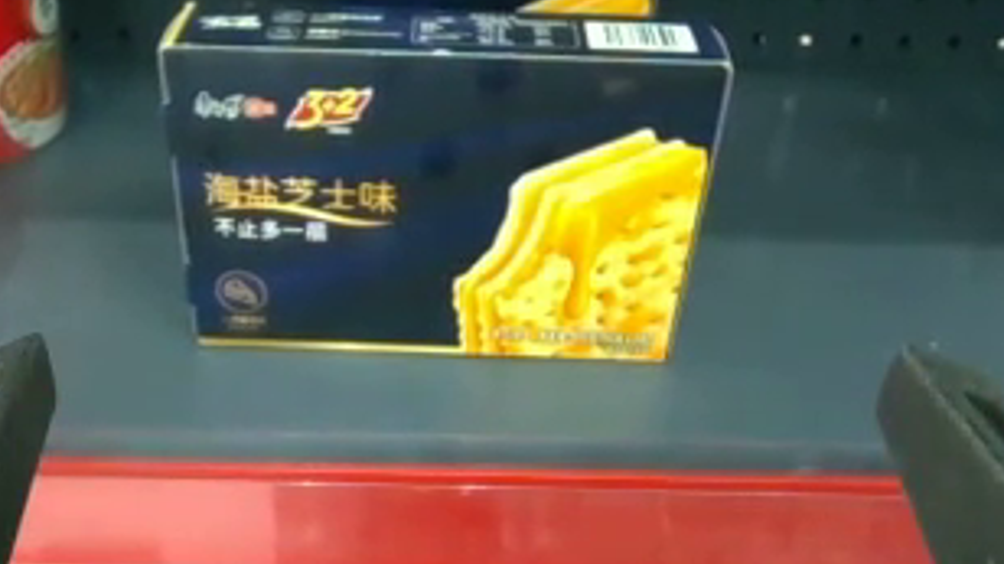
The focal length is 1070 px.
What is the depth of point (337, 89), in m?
0.288
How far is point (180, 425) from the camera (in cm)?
31.7
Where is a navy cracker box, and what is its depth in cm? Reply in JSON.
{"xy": [448, 180], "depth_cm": 30.4}
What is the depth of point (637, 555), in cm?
31.4
